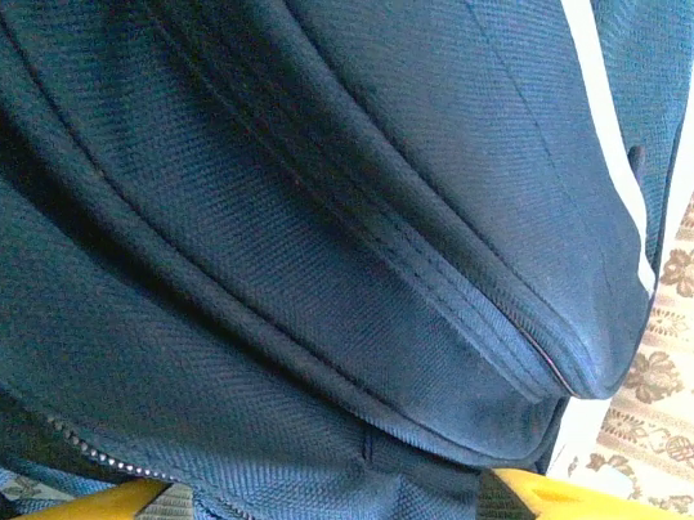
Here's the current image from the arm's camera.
I'm trying to aim at the zipper at pixel (90,449) — tell me the sideways and up/down shift. No need to be exact. Say it as you would aloud.
Answer: left by three centimetres, up by two centimetres
Straight-line distance, gripper fingertips to the backpack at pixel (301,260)? No need to be exact. Say it as you would aloud.
Answer: four centimetres
